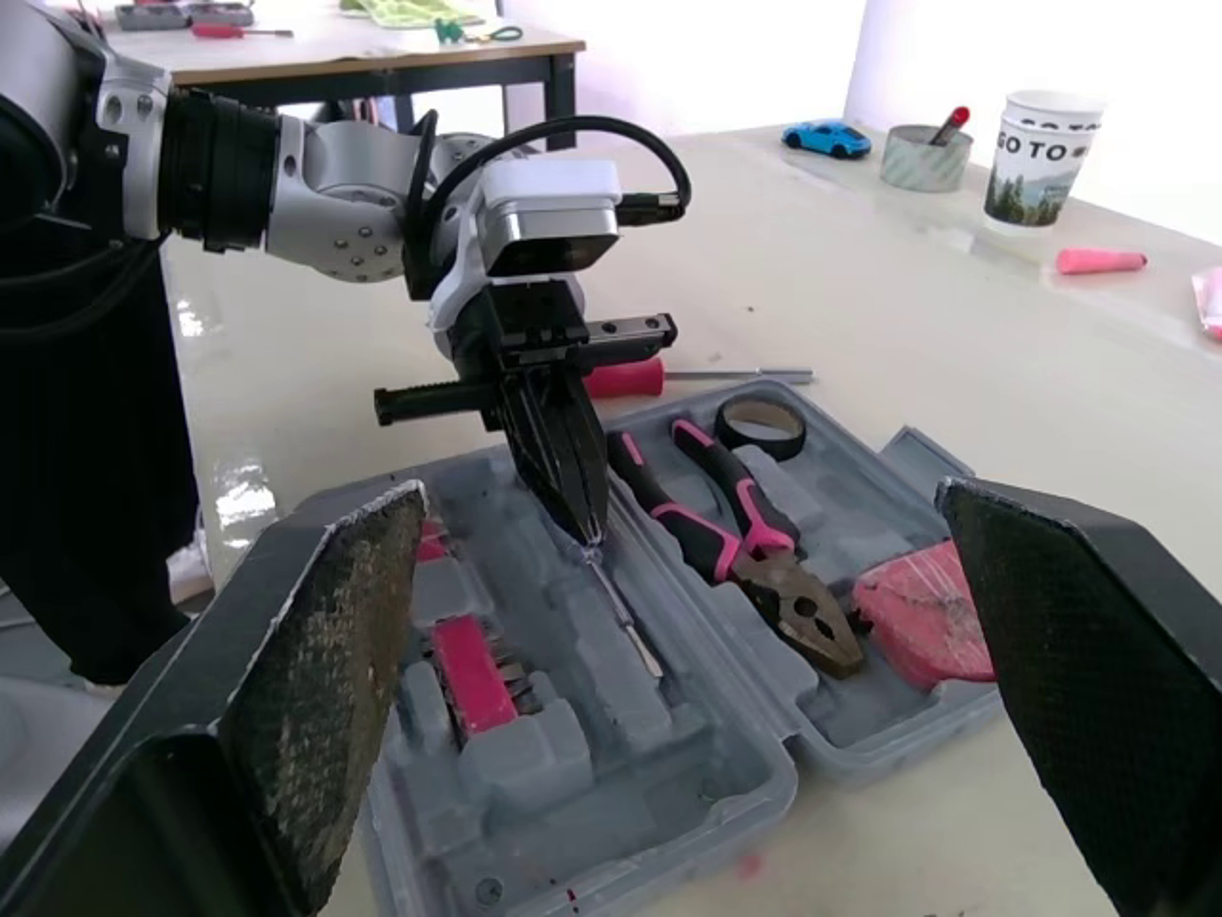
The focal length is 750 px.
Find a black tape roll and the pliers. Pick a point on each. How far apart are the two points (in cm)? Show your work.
Black tape roll: at (749, 409), depth ≈ 36.5 cm
Pliers: at (757, 562), depth ≈ 28.3 cm
Gap in the image plane ≈ 6.4 cm
Depth gap = 36.5 − 28.3 = 8.2 cm
Straight-line distance = √(gap in the image plane² + depth gap²) = √(6.4² + 8.2²) = 10.4 cm
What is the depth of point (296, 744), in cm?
6.4
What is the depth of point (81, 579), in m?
0.845
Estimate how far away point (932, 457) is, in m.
0.315
